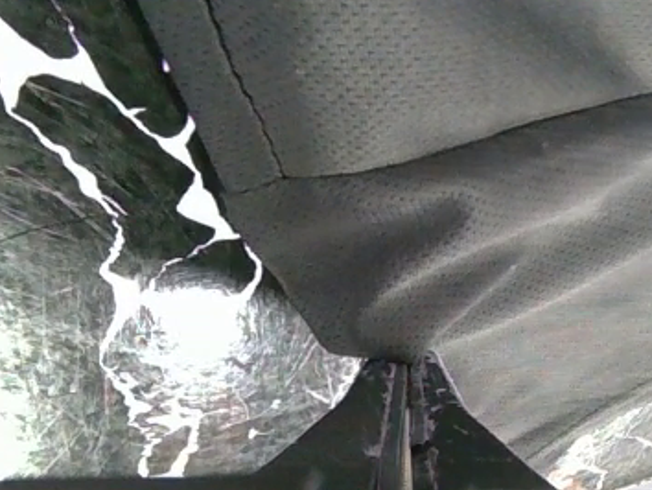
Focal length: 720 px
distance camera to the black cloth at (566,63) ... 12.1 cm
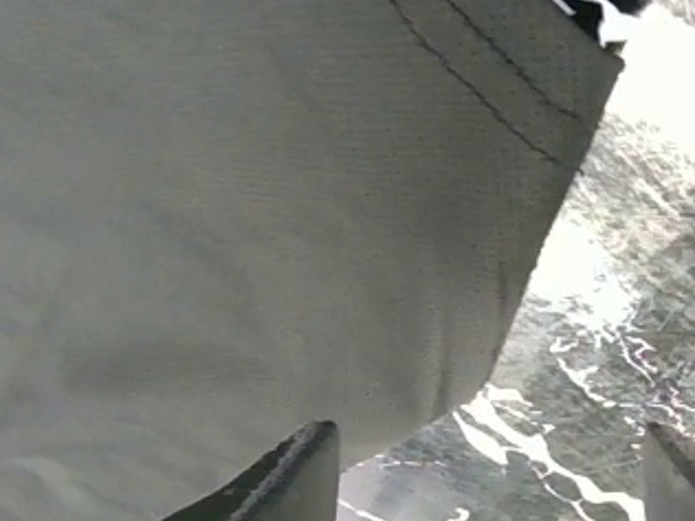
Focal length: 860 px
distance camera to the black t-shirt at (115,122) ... 18.4 cm
